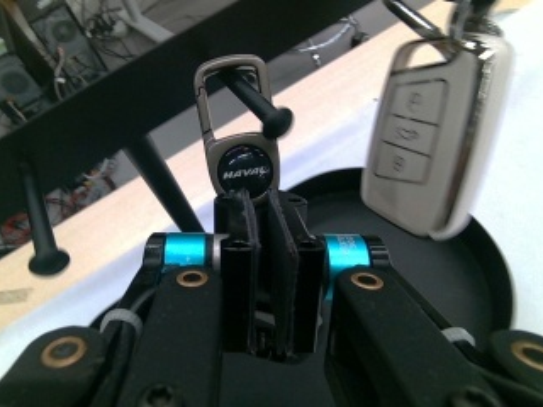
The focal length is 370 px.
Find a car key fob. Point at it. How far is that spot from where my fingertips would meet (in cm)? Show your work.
Where the fingertips would meet: at (252, 228), depth ~ 11.4 cm
Car key fob: at (442, 102), depth ~ 11.1 cm
Forward = object depth - fingertip depth = 11.1 - 11.4 = -0.3 cm
Right of the fingertips ~ 5.8 cm
Down from the fingertips ~ -3.8 cm
Distance = sqrt(forward**2 + right**2 + down**2) = sqrt((-0.3)**2 + 5.8**2 + (-3.8)**2) = 6.9 cm
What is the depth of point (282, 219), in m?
0.09
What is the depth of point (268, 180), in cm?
11.3
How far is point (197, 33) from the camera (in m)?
0.11
